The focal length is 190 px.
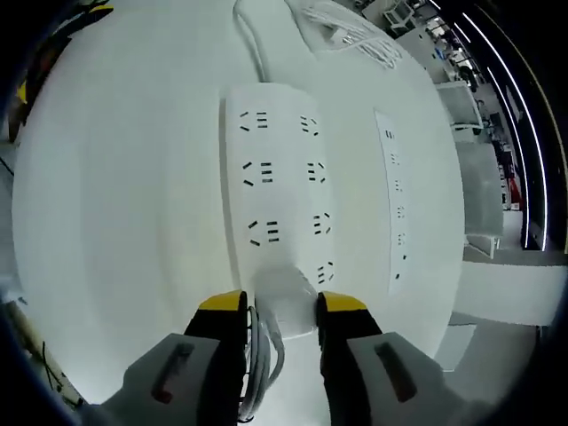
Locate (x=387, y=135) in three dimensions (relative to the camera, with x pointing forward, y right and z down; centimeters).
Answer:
(25.4, 17.1, -12.5)

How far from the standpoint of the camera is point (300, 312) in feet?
0.31

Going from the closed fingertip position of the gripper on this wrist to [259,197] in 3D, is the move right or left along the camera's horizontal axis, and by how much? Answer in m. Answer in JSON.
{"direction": "left", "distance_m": 0.029}

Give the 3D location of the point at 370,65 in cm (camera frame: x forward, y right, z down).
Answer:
(26.0, 17.6, -29.6)

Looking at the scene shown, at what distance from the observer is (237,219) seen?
0.475 ft

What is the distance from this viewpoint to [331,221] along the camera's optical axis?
0.17 meters

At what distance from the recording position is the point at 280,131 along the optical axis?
147mm

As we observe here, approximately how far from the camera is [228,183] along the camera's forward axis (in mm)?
151

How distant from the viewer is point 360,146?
0.23m

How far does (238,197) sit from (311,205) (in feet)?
0.20

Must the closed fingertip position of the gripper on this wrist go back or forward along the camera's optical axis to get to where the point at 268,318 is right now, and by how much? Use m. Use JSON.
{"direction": "back", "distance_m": 0.035}

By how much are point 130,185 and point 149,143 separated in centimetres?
4.2

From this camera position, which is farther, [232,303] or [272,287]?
[272,287]

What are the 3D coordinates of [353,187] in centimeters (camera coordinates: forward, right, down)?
(21.6, 8.6, -2.9)

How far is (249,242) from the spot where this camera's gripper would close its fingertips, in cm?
5.0

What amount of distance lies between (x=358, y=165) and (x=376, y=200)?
0.182 ft

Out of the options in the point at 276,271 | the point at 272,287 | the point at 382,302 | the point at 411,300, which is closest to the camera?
the point at 272,287

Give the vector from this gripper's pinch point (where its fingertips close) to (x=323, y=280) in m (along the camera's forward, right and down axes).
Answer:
(0.032, 0.025, 0.008)

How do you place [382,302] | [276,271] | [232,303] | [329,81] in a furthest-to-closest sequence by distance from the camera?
[382,302]
[329,81]
[276,271]
[232,303]

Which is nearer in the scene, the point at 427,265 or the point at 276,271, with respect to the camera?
the point at 276,271

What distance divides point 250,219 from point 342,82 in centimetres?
24.0

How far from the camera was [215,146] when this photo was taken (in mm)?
154

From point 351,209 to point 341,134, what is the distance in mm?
95

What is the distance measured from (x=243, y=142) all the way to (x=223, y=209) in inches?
2.34

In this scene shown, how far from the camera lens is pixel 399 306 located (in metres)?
0.27

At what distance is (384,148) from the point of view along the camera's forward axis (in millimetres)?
248
